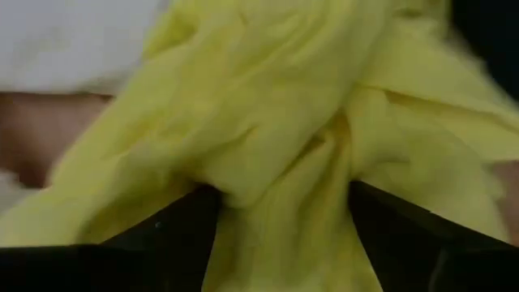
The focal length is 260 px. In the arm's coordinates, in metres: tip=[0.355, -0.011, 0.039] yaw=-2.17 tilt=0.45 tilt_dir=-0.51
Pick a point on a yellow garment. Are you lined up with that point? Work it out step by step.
Yellow garment: at (268, 122)
Going straight down, the gripper lands at: (289, 191)
Error right in the image: about -0.009 m
Error up in the image: about 0.027 m
Image right, in the arm's axes = (cos(yaw), sin(yaw)) = (cos(-2.17), sin(-2.17)) = (-0.564, -0.826)
Image up, in the arm's axes = (-sin(yaw), cos(yaw)) = (0.826, -0.564)
Move = error right * image right + error up * image up = -0.009 * (-0.564, -0.826) + 0.027 * (0.826, -0.564) = (0.027, -0.008) m
New position = tip + move = (0.355, -0.011) + (0.027, -0.008) = (0.382, -0.019) m
Distance to move = sqrt(0.027^2 + (-0.008)^2) = 0.028 m
Lined up (within 0.02 m)? 0.028 >= 0.02, so no
